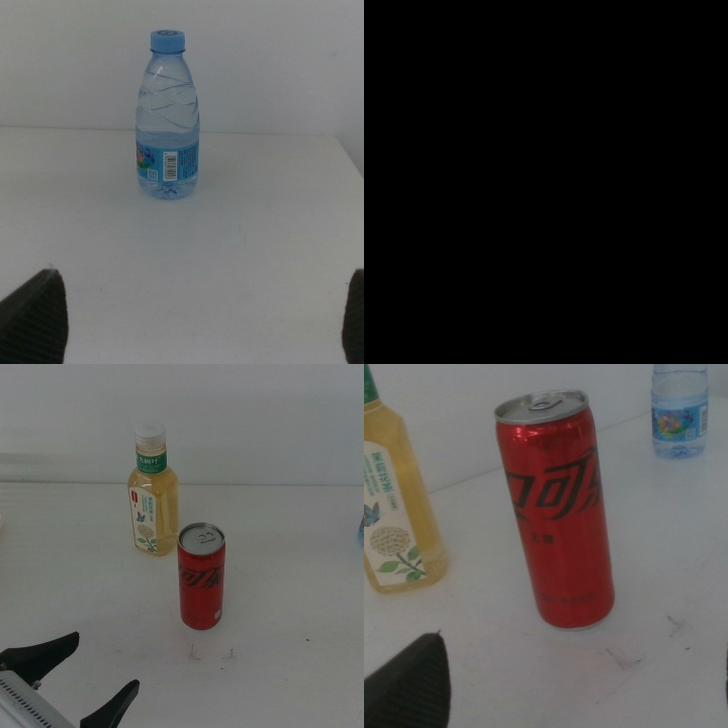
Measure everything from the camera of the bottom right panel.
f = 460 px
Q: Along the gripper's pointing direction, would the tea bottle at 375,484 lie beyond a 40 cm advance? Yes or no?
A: No
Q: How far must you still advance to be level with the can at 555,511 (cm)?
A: 14.5
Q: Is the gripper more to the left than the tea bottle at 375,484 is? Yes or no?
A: No
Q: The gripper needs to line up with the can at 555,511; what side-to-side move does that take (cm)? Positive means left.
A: 1.3
